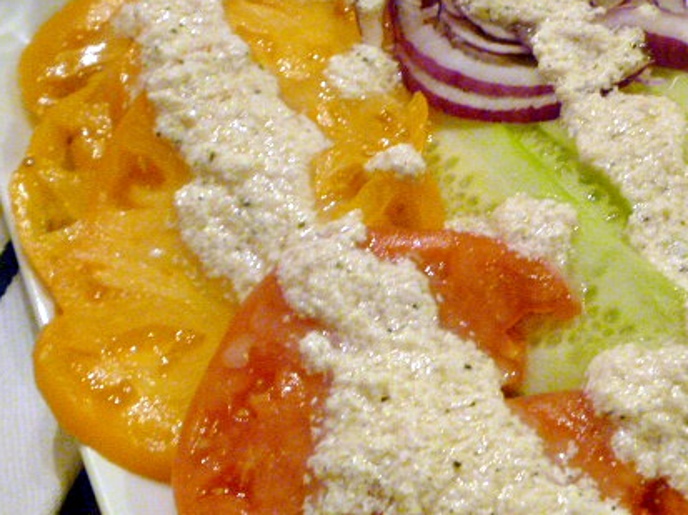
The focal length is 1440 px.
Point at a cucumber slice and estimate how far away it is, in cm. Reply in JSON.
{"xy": [595, 242], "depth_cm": 34.0}
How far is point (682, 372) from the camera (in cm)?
31.6
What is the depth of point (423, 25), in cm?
39.1
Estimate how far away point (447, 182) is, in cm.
36.3
